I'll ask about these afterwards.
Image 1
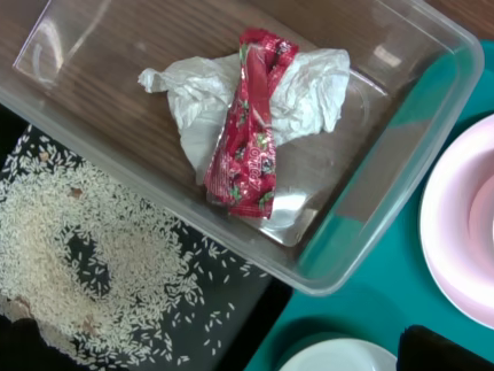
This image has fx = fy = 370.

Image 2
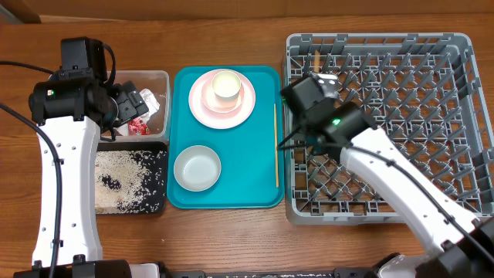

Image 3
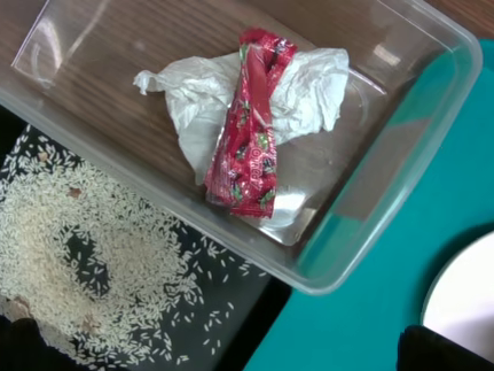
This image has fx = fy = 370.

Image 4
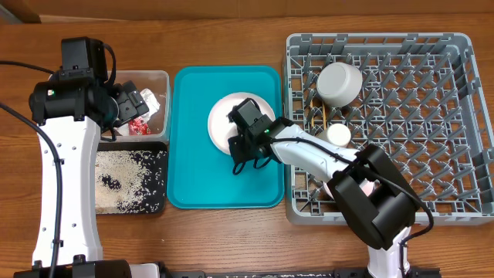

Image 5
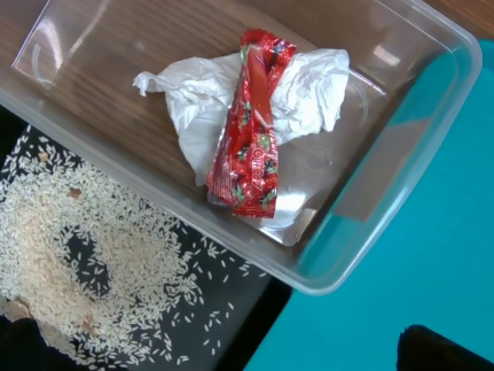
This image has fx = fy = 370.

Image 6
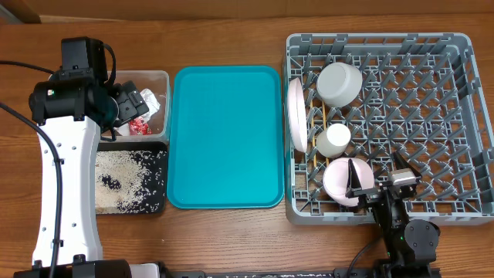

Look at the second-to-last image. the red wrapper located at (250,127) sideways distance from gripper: right by 0.02 m
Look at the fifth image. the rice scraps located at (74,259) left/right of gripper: left
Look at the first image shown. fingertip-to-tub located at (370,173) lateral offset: right by 0.11 m
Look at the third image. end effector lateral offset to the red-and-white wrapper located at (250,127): right by 0.02 m
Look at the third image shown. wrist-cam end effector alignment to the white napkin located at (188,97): left by 0.02 m, up by 0.03 m
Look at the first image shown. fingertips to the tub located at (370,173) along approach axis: 0.19 m
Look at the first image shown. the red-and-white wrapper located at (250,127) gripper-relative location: right by 0.02 m, up by 0.01 m, forward by 0.19 m
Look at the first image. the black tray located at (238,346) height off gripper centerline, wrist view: down by 0.18 m
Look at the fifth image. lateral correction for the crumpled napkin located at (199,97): left
